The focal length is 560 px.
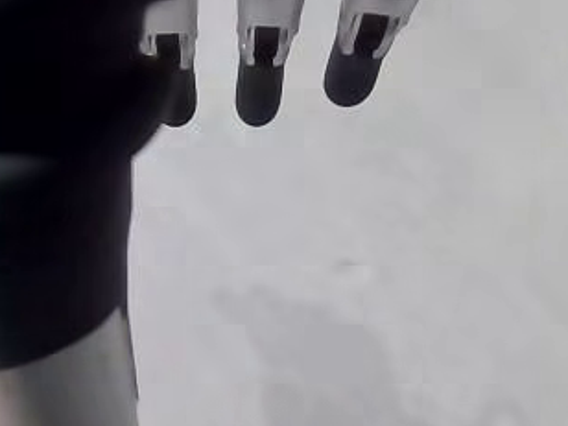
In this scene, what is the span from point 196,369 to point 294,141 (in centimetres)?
16.2

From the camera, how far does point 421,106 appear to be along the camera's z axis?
1.549 ft

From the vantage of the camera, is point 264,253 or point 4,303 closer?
point 4,303

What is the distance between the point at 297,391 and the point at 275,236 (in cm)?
9.1

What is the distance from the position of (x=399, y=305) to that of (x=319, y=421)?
0.108 m

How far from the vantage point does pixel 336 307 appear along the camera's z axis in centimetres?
35.6

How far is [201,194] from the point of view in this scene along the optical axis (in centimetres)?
30.7

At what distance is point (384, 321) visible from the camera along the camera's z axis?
382mm

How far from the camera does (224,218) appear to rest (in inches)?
12.35

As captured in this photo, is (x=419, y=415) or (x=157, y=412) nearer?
(x=157, y=412)

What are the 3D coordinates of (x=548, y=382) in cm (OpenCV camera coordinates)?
(21.1, 14.0, 49.6)

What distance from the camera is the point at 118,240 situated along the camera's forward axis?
0.060 metres

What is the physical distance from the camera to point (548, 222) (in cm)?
56.1

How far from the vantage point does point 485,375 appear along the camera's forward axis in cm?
44.1

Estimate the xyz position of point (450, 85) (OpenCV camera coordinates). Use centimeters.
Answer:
(13.3, -10.4, 50.7)

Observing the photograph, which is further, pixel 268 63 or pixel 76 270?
pixel 268 63

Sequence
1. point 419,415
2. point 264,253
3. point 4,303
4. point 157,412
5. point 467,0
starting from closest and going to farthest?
point 4,303, point 157,412, point 264,253, point 419,415, point 467,0

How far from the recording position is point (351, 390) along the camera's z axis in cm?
34.7

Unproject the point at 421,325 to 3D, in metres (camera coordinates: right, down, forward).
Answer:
(0.093, 0.078, 0.406)

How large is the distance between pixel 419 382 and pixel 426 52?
0.266m

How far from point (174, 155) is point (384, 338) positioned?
0.185 metres

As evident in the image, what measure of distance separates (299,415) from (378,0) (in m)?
0.248

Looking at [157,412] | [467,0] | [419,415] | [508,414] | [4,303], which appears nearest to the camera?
[4,303]
